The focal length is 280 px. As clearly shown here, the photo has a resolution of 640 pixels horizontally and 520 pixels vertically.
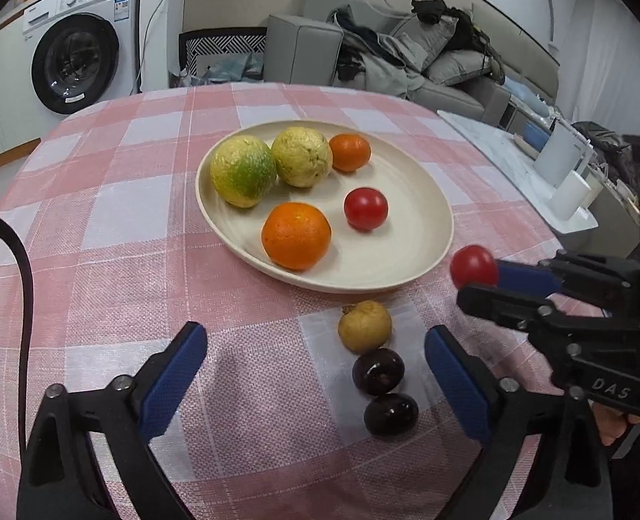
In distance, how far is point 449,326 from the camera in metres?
0.166

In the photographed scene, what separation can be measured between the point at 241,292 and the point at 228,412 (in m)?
0.069

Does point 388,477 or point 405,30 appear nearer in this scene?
point 388,477

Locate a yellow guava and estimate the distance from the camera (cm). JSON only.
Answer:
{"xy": [301, 157], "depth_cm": 18.4}

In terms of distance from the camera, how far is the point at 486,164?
0.359m

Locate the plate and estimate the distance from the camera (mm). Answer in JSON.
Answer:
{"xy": [430, 244], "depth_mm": 192}

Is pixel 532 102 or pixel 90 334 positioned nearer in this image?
pixel 90 334

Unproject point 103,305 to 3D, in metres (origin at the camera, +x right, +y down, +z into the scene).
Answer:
(-0.131, 0.030, 0.127)

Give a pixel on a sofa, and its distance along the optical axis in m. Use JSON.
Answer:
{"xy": [448, 101], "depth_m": 1.144}

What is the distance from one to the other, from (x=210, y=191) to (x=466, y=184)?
28.3cm

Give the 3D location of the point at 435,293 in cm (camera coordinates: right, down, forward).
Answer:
(8.1, 2.4, 18.2)

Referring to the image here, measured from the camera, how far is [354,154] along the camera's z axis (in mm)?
226

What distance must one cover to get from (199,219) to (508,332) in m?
0.246

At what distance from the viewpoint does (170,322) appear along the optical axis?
5.28 inches

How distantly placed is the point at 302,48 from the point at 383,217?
97.7 cm

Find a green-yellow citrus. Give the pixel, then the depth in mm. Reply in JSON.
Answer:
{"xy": [243, 171], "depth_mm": 162}

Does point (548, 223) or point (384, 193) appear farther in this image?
point (548, 223)

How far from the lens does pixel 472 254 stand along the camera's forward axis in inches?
5.18

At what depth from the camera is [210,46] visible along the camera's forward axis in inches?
46.25

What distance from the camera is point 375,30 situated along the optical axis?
48.05 inches

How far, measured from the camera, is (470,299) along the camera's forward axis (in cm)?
12.9

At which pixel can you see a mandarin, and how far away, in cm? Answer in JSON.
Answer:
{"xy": [349, 152], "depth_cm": 22.4}

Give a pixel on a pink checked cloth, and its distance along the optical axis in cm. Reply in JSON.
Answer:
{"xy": [97, 244], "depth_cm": 15.1}
